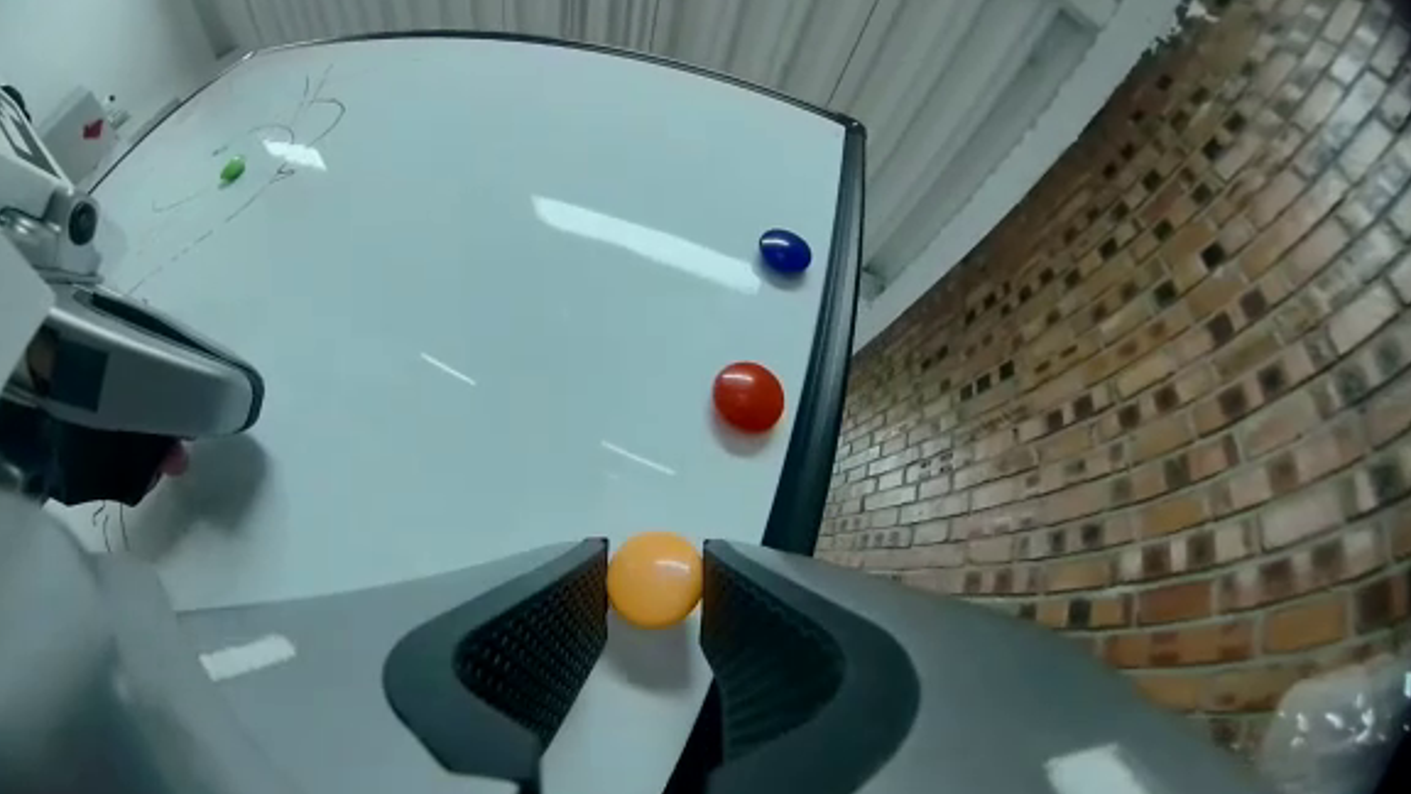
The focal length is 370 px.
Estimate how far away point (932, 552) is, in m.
0.705
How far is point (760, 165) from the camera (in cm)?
24.3
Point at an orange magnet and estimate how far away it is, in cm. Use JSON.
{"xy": [655, 579], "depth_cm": 11.0}
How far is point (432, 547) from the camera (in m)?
0.112
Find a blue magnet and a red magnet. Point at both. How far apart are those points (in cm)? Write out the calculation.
Blue magnet: at (785, 253), depth ≈ 18.6 cm
Red magnet: at (748, 395), depth ≈ 14.2 cm
Offset across the image ≈ 7.7 cm
Depth offset = 18.6 − 14.2 = 4.4 cm
Distance = √(offset across the image² + depth offset²) = √(7.7² + 4.4²) = 8.9 cm
